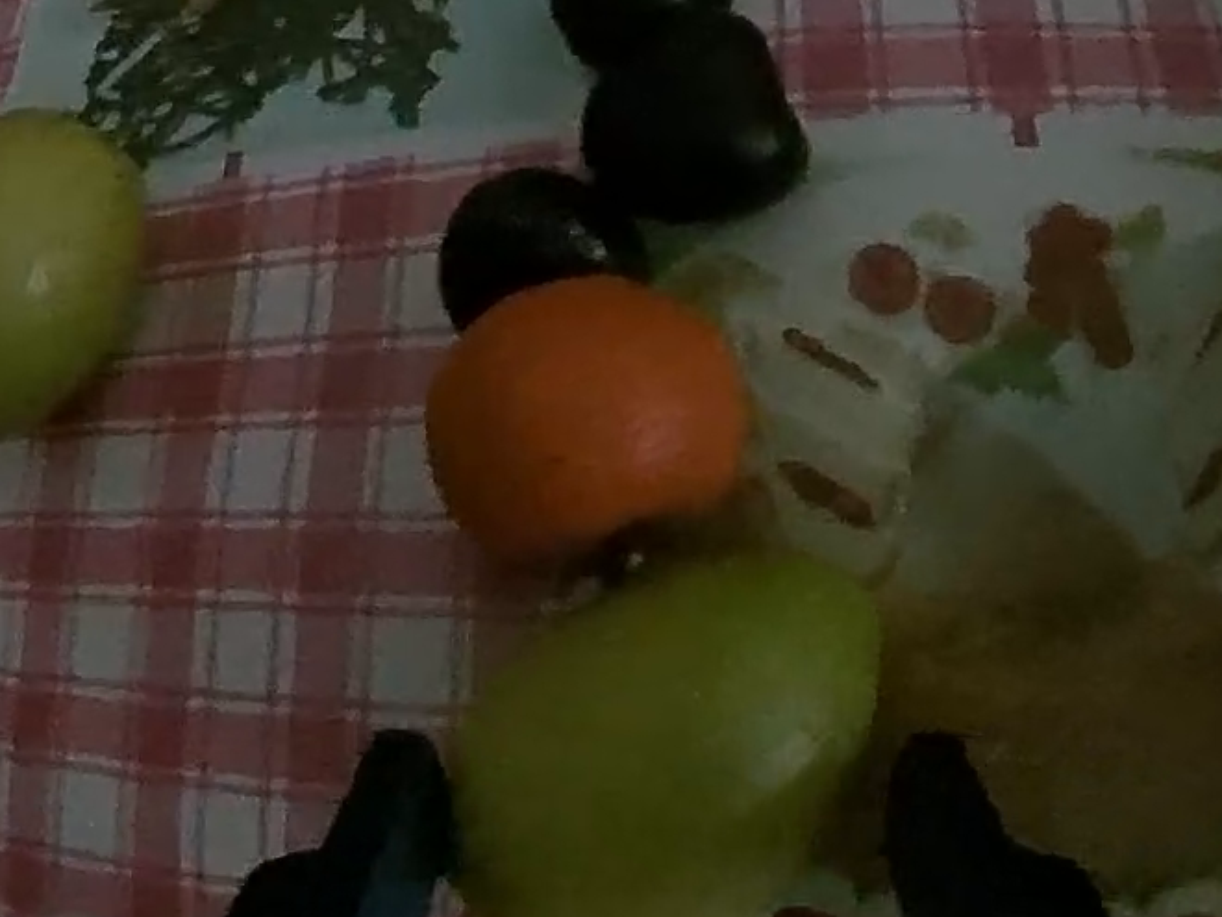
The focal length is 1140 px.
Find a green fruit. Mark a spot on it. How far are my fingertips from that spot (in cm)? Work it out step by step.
Where the fingertips would meet: at (663, 782), depth ≈ 12.9 cm
Green fruit: at (654, 764), depth ≈ 10.7 cm
Forward = object depth − fingertip depth = 10.7 − 12.9 = -2.2 cm
Right of the fingertips ≈ -0.1 cm
Down from the fingertips ≈ -0.8 cm
Total distance = √(forward² + right² + down²) = √((-2.2)² + (-0.1)² + (-0.8)²) = 2.3 cm
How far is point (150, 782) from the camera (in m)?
0.152
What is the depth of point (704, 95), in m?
0.136
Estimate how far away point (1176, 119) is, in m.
0.145
